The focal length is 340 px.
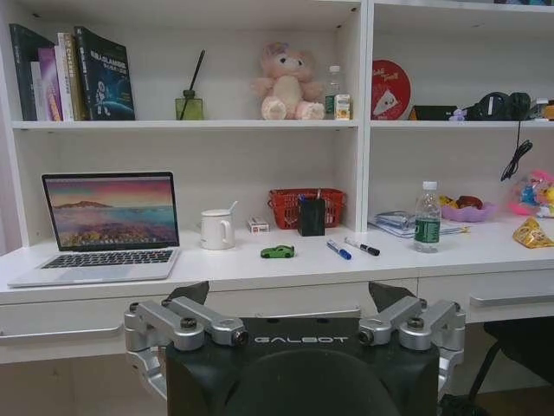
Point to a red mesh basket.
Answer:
(284, 211)

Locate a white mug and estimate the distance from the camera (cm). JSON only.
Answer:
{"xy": [216, 230], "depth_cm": 89.0}

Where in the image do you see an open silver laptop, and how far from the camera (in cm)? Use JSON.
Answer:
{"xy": [108, 225], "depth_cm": 84.3}

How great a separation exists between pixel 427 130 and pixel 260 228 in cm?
70.7

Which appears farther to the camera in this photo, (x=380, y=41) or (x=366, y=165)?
(x=380, y=41)

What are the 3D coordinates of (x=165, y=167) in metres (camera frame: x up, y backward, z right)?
(0.148, -1.169, -0.369)

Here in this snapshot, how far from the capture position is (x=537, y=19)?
3.605 ft

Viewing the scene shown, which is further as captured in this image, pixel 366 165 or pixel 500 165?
pixel 500 165

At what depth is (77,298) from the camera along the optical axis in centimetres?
65.9

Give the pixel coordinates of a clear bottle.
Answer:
[427, 217]

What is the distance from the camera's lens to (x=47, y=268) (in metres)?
0.74

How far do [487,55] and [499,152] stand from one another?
37.7cm

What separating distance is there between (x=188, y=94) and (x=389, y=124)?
0.66 metres

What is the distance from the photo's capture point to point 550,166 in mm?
1394

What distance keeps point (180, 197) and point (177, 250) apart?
35.0 cm

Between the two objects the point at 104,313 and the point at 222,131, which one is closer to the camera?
the point at 104,313

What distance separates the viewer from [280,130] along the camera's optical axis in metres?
1.12

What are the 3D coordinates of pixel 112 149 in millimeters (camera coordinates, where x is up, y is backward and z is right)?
(211, -1163, -550)

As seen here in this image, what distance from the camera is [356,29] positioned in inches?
39.60

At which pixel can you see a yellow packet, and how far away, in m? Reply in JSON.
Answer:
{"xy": [530, 234], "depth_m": 0.893}

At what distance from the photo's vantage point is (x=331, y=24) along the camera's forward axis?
1125mm

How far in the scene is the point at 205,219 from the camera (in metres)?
0.89
